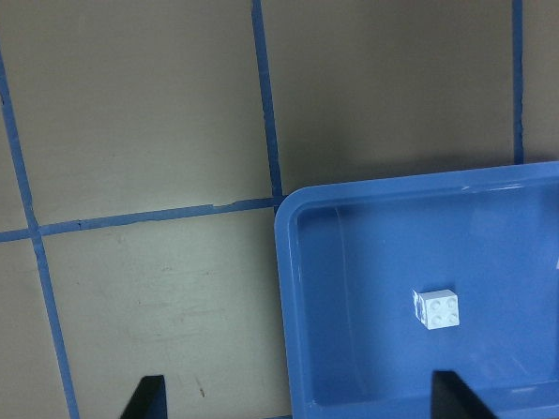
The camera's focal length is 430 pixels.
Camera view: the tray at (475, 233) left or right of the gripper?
right
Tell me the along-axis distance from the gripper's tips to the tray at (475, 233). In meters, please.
0.284 m
